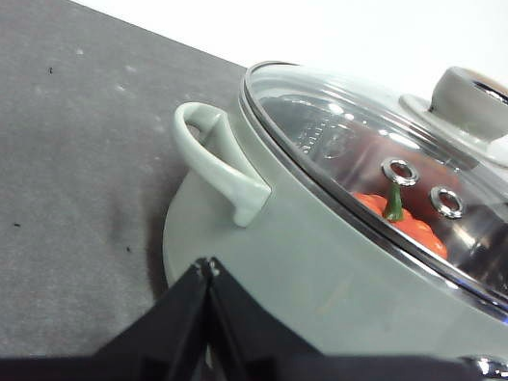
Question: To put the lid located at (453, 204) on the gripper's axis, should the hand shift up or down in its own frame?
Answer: down

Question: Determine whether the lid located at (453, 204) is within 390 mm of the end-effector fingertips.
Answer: yes

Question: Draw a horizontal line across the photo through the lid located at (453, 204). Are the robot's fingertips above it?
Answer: no

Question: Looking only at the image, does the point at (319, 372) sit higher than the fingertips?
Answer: no

